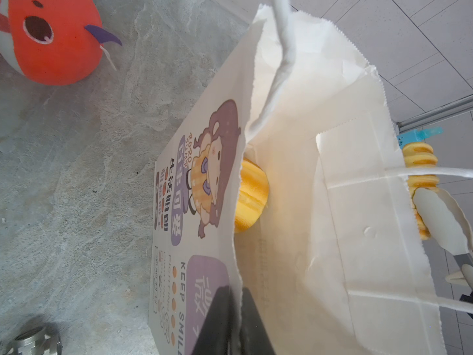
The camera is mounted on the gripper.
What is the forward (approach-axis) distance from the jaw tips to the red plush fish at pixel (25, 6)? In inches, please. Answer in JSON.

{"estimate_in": 7.9}

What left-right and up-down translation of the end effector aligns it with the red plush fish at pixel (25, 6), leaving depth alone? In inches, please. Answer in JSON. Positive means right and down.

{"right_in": -7.9, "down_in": -5.0}

